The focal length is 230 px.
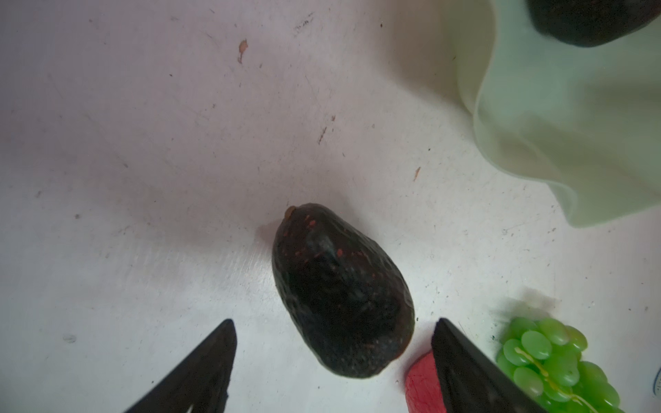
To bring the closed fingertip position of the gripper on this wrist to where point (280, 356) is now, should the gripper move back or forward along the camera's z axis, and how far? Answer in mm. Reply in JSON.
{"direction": "forward", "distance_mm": 57}

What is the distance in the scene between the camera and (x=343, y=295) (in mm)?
103

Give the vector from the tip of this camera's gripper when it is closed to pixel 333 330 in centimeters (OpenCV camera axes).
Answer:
(0.1, 0.4, 1.2)

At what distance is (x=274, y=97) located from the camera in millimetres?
125

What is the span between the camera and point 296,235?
107 millimetres

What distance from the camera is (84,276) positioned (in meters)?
0.116

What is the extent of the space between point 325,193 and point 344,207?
15 millimetres

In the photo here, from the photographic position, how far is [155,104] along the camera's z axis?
0.112 meters

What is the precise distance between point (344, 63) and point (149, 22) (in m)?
0.095

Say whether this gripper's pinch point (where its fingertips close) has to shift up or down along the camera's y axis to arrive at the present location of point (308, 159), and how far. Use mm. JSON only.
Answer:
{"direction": "up", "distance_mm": 75}

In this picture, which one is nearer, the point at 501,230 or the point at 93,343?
the point at 93,343

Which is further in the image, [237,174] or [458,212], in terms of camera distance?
[458,212]

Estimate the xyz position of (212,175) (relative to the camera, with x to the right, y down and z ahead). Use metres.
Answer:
(-0.064, -0.014, 0.123)

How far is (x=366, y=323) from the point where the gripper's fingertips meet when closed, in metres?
0.020

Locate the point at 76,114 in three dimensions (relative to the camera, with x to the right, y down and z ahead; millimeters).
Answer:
(-117, -38, 105)

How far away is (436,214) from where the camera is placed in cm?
16.2

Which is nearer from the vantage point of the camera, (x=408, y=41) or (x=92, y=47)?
(x=92, y=47)

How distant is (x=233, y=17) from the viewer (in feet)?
0.377

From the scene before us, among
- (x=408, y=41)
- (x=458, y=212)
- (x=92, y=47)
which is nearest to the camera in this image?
(x=92, y=47)

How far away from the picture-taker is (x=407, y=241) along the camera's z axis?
0.160m

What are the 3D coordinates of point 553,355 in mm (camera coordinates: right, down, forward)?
(169, 109, 177)

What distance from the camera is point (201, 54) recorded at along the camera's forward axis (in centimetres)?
11.4

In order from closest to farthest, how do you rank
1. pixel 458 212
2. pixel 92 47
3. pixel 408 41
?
1. pixel 92 47
2. pixel 408 41
3. pixel 458 212

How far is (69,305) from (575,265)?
1.205ft

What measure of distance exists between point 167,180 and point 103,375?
10.7 cm

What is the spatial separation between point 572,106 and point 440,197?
12.3cm

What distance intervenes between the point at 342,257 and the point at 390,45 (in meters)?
0.118
